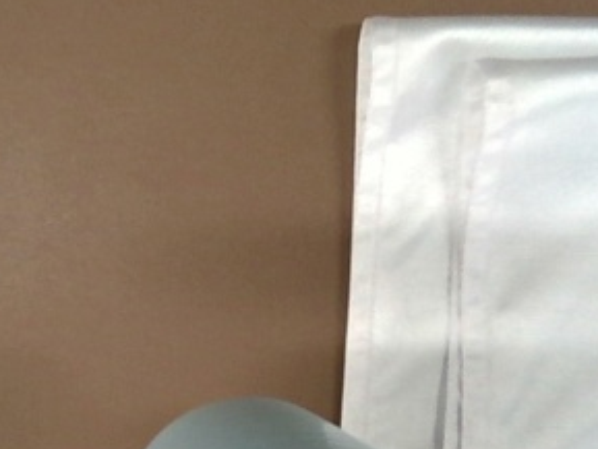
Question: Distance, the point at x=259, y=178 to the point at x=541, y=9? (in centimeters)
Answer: Estimated: 13.0 cm.

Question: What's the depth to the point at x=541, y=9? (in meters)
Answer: It's about 0.347 m away.

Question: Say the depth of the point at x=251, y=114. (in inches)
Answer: 13.0 in or so.

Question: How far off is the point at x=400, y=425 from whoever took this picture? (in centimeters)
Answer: The point at x=400, y=425 sits about 33.3 cm away.

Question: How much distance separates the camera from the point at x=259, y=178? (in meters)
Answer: Estimated at 0.329 m.

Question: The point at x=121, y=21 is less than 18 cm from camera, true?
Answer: no

